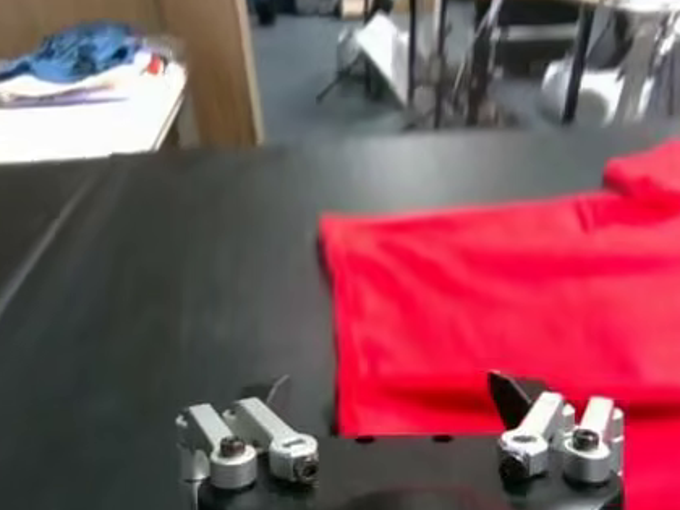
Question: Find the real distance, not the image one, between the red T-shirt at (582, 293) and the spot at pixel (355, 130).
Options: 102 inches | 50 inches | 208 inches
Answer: 102 inches

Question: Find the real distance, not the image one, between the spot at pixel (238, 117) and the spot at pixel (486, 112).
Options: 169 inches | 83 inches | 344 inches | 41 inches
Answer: 83 inches

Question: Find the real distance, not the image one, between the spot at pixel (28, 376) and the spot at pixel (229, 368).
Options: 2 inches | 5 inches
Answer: 5 inches

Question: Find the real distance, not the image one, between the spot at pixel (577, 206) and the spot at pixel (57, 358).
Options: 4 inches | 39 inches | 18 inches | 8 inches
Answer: 18 inches

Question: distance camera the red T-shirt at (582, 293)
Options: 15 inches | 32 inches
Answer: 15 inches

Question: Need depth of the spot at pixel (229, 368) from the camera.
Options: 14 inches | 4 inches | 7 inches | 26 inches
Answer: 14 inches

